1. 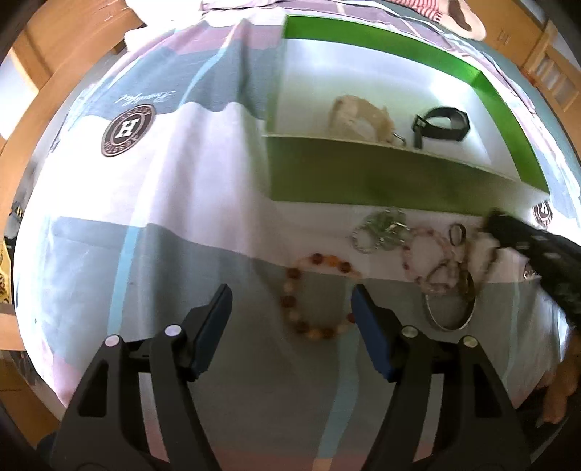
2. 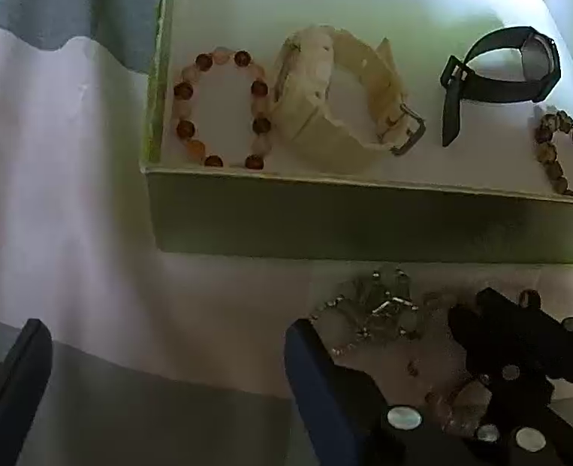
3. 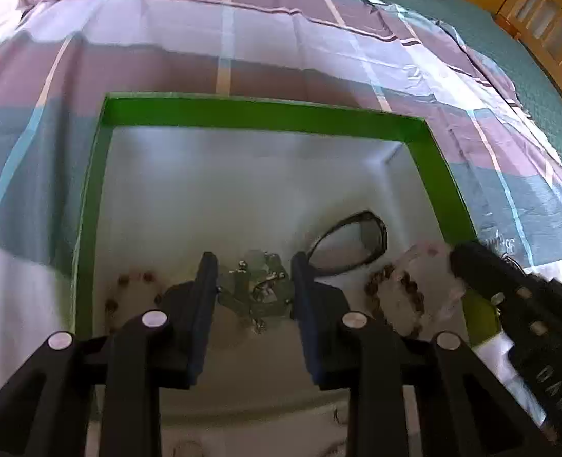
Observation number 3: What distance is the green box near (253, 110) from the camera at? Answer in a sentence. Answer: Its depth is about 217 millimetres.
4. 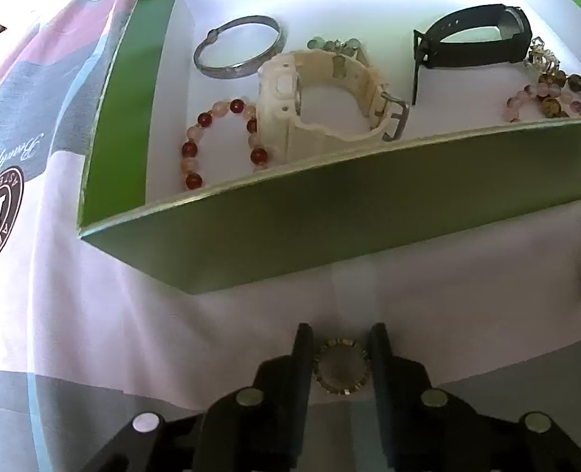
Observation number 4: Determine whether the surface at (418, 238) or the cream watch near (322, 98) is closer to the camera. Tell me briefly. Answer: the surface at (418, 238)
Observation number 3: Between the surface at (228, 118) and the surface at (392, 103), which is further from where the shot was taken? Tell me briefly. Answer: Probably the surface at (392, 103).
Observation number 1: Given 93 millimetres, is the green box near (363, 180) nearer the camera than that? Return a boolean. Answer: false
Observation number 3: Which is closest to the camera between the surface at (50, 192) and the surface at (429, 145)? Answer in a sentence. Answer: The closer one is the surface at (50, 192).
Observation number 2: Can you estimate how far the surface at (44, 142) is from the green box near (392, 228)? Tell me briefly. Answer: approx 143 millimetres
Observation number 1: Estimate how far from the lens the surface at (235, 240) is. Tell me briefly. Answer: Maybe 150 millimetres.
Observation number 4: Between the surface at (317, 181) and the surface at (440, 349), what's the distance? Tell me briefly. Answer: 84 millimetres
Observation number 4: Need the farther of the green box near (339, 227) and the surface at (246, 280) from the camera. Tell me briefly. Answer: The surface at (246, 280).
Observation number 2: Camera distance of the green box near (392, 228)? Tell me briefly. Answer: Close to 148 millimetres.
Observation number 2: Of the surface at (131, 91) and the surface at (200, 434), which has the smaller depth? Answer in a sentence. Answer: The surface at (200, 434) is closer.
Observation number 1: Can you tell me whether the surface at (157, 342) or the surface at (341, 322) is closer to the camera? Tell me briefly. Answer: Closer: the surface at (157, 342)
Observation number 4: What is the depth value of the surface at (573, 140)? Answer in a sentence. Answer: I'd say 71 millimetres.
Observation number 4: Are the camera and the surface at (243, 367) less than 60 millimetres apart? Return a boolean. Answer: false
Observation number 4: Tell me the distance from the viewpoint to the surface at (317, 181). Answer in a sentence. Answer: Its depth is about 76 millimetres.
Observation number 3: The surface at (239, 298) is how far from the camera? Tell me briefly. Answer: 121 millimetres, roughly.
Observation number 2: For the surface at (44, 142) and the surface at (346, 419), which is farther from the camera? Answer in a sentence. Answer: It would be the surface at (44, 142).
